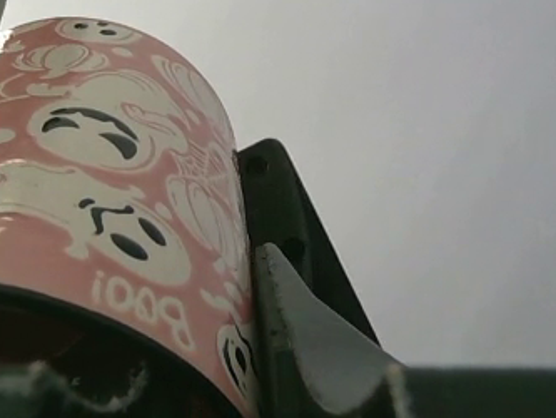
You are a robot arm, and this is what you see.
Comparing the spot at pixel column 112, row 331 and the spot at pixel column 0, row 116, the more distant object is the spot at pixel column 0, row 116.
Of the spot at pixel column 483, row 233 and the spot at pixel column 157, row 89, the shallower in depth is the spot at pixel column 157, row 89.
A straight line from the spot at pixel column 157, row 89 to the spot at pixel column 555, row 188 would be 56.5cm long.
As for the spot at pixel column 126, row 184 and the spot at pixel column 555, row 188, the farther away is the spot at pixel column 555, row 188.
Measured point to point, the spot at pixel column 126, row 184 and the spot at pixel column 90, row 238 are 1.6cm apart.
